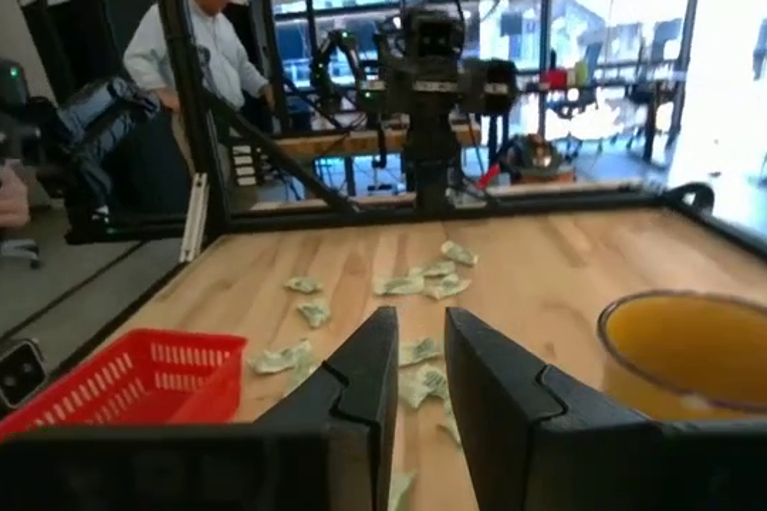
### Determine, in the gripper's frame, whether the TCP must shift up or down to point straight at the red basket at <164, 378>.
Down.

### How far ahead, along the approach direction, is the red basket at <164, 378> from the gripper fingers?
About 22.6 centimetres.

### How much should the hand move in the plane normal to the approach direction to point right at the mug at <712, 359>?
Right: 18.4 centimetres / down: 10.1 centimetres.

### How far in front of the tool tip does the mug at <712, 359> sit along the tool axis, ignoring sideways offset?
About 14.0 centimetres.

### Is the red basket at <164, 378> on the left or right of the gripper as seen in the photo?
Left.

